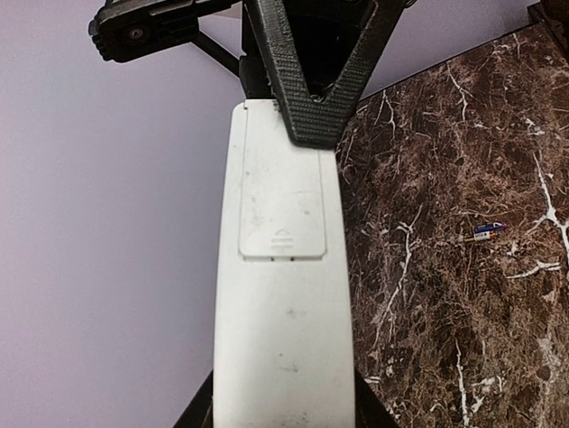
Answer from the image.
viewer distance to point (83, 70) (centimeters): 54
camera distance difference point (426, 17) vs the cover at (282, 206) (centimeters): 47
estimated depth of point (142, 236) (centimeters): 58
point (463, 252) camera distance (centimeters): 37
